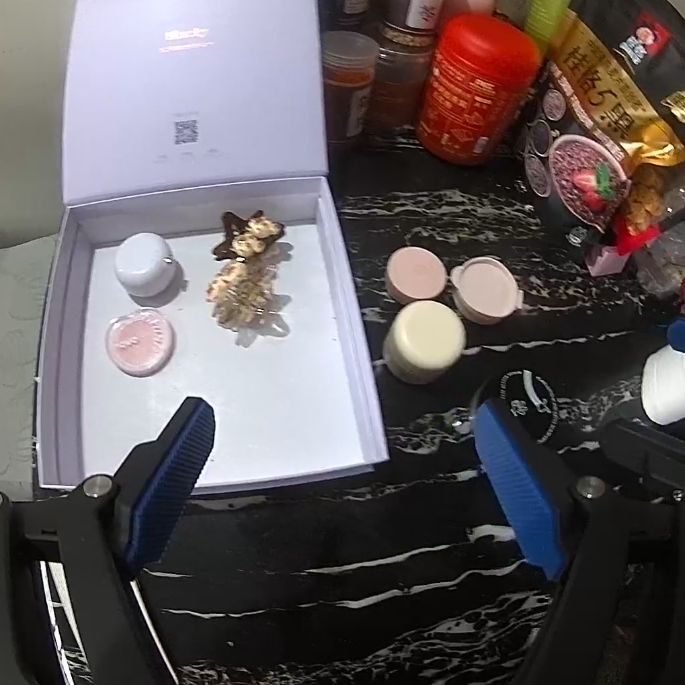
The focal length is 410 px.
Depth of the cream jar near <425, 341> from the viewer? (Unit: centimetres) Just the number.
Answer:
28.0
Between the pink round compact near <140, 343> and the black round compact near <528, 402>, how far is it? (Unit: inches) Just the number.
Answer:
11.8
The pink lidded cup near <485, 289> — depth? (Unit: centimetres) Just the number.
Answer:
34.3
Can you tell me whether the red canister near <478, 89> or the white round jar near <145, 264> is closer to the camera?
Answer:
white round jar
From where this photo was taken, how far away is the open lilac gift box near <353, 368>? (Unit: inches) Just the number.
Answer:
11.1
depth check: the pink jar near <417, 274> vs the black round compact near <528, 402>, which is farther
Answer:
pink jar
